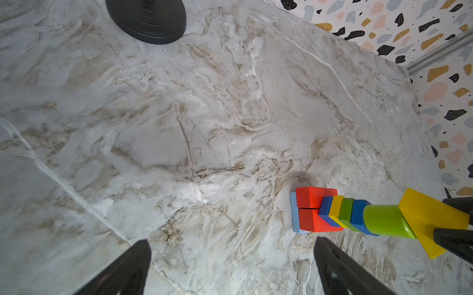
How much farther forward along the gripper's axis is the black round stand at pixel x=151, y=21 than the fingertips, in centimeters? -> roughly 25.1 cm
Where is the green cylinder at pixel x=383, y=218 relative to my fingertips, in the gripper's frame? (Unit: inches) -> right by 6.3 in / down by 1.8 in / forward by 2.6 in
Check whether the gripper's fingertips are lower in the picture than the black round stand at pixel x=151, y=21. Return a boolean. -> true
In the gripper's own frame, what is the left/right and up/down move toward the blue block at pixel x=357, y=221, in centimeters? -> right by 14.8 cm / down by 6.7 cm
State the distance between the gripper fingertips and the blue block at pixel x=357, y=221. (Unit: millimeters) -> roughly 182 mm
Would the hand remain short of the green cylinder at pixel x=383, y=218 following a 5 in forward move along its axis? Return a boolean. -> false
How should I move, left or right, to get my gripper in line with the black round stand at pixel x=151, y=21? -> left
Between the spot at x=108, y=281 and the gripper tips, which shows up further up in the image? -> the gripper tips
